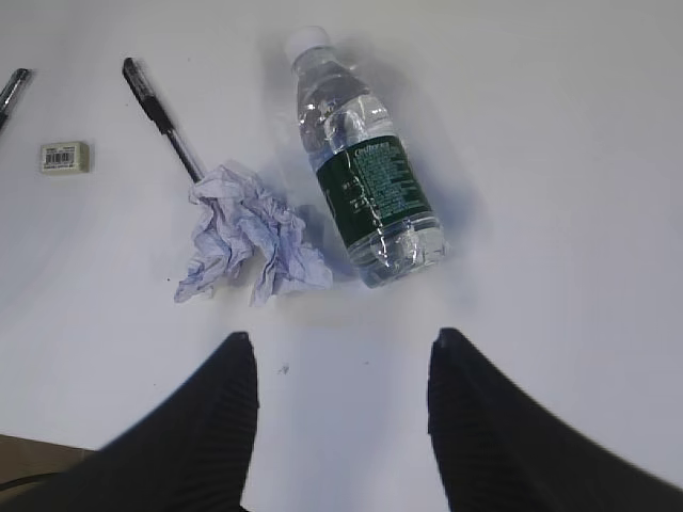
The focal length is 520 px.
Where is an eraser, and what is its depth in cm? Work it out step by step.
Pixel: (62, 159)
Edge pixels: (41, 158), (89, 158)
Apparent span = 89 - 41 = 48 px
True span ~ 3.5 cm
Distance = focal length * true span / apparent span = 520 * 3.5 / 48 = 37.9 cm
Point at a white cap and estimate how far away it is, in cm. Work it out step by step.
Pixel: (306, 37)
Edge pixels: (285, 52), (324, 32)
Apparent span = sqrt((324 - 285)**2 + (52 - 32)**2) = 44 px
True span ~ 2.9 cm
Distance = focal length * true span / apparent span = 520 * 2.9 / 44 = 34.3 cm
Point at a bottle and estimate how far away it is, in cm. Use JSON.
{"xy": [390, 228], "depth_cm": 30.7}
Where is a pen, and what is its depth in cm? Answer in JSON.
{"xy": [141, 88], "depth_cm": 39.9}
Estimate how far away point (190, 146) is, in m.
0.395
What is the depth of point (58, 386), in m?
0.385
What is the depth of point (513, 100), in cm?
36.7
